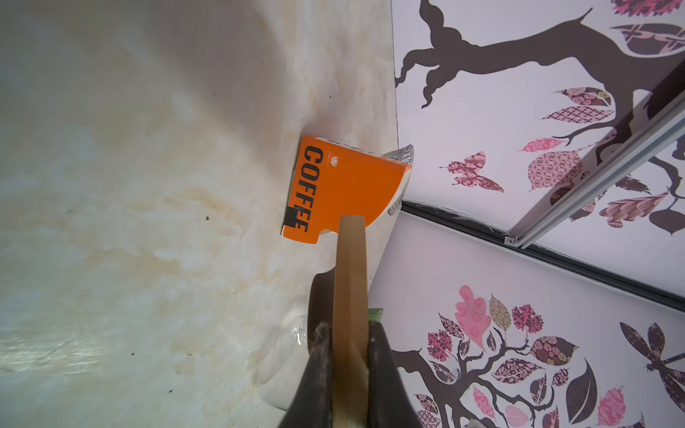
[request] Distance of the surface at (367, 398) relative to the surface at (564, 59)?
a: 51.5 cm b: 137.6 cm c: 84.2 cm d: 225.0 cm
[reply] a: 51.5 cm
[request] farther from camera: the surface at (367, 398) or the surface at (519, 18)?
a: the surface at (519, 18) b: the surface at (367, 398)
[reply] a: the surface at (519, 18)
[request] Checking: how far is the surface at (564, 59) from my camera right now?
a: 12.9 cm b: 36.8 cm c: 21.8 cm
[reply] b: 36.8 cm
[request] How much further away from here is the surface at (486, 117) than the surface at (562, 35)?
a: 105.5 cm b: 31.4 cm c: 57.5 cm d: 17.1 cm
[reply] d: 17.1 cm
[request] the camera and the surface at (452, 97) more than 30 cm apart?
a: No b: Yes
[reply] b: Yes
[request] The surface at (519, 18) from the surface at (452, 97), distance?
a: 16.7 cm b: 33.0 cm c: 8.4 cm
[reply] a: 16.7 cm
[request] What's the distance from my viewpoint to the surface at (501, 51)?
a: 10.8 cm b: 39.8 cm c: 20.7 cm
[reply] b: 39.8 cm
